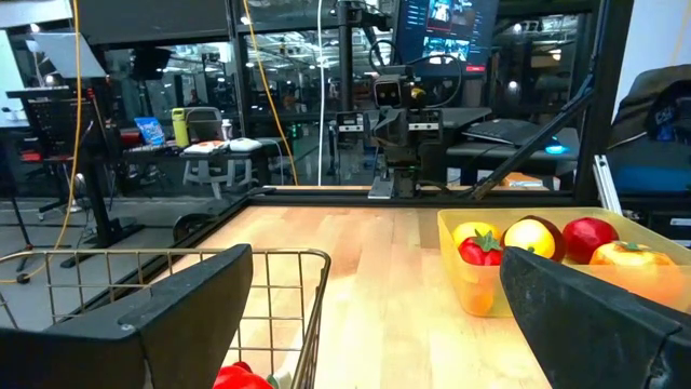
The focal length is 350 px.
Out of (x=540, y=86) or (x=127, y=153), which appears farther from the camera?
(x=540, y=86)

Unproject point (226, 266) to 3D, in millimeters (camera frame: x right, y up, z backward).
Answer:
(-30, -17, -86)

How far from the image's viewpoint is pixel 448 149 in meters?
1.109

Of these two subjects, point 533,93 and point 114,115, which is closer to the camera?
point 114,115

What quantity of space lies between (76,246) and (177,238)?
8.173ft

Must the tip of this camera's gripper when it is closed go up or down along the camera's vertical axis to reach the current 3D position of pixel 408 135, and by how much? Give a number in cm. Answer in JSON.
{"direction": "up", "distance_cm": 12.4}

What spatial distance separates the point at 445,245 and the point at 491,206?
0.326 metres

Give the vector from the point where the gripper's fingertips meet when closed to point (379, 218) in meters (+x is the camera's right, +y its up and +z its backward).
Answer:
(0.051, -0.022, -0.589)

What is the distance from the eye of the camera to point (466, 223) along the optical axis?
0.523 metres

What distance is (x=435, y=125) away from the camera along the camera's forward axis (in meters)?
0.569

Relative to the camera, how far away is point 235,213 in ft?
2.485

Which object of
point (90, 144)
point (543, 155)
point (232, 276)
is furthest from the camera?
point (90, 144)

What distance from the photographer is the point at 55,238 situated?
103.30 inches

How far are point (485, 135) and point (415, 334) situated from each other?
921mm

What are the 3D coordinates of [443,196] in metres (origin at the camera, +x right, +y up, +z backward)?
(0.212, 0.005, -0.784)

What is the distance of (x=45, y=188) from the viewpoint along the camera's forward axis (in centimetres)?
335.0

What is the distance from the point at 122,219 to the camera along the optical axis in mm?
2928

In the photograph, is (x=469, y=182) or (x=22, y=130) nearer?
(x=469, y=182)

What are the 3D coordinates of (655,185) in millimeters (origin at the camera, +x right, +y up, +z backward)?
(894, 37, -1006)

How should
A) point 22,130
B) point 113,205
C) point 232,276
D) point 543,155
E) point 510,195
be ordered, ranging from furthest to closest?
point 113,205 > point 22,130 > point 543,155 > point 510,195 > point 232,276

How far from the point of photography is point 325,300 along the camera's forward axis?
437 millimetres

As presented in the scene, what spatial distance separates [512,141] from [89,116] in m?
2.146

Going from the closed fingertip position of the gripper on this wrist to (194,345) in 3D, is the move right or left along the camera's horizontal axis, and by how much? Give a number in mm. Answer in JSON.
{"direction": "left", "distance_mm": 42}

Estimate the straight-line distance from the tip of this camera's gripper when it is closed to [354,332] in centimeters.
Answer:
29.5

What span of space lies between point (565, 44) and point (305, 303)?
3.384 metres

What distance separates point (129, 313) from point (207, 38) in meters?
3.655

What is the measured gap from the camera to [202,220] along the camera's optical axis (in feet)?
2.171
